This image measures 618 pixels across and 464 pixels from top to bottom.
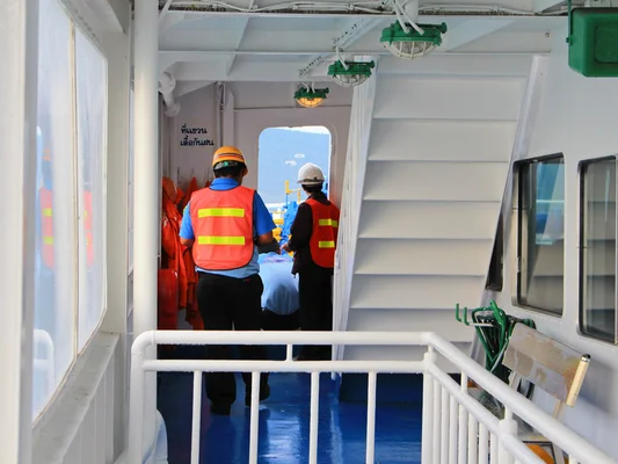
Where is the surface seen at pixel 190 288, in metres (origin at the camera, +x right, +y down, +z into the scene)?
(-1.27, 0.60, 8.87)

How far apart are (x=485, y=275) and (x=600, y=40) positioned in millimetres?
3334

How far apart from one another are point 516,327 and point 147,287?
8.88ft

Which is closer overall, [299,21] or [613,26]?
[613,26]

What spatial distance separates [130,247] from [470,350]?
12.3 ft

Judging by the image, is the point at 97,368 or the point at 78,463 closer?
the point at 78,463

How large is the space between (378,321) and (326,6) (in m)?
3.28

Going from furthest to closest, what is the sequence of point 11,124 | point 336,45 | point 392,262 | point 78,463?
point 392,262 → point 336,45 → point 78,463 → point 11,124

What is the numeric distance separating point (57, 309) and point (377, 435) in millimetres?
4292

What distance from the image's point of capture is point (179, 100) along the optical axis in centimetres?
1019

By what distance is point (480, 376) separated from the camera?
2.57 m

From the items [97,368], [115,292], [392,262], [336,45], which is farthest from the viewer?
[392,262]

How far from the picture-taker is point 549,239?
5791mm

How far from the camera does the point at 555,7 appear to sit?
4589 millimetres

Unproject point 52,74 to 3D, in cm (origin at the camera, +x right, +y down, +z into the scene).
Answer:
(-70, -43, 225)

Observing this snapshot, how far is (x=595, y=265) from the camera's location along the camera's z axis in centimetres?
501

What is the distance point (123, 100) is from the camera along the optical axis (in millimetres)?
3737

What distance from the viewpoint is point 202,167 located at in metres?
10.3

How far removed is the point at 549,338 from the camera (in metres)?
5.01

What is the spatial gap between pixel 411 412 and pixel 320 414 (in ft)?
2.53

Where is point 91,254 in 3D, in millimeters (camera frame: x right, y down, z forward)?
(-847, 88, 3214)

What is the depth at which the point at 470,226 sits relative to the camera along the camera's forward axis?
20.8 feet
